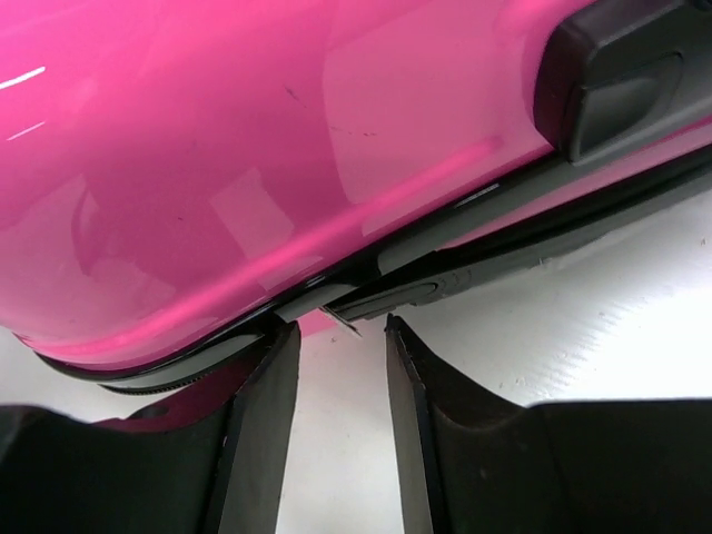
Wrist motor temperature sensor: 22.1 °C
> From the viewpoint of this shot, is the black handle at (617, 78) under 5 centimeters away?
no
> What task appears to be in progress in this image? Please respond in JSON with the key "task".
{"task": "positioning the gripper fingers around a small pull tab at the edge of a pink case"}
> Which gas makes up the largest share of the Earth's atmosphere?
Nitrogen makes up the largest share of the Earth's atmosphere.
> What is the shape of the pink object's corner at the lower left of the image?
Smoothly rounded
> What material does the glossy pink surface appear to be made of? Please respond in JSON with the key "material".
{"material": "plastic"}
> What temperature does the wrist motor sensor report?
22.1 °C
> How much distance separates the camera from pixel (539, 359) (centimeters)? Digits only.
22.1
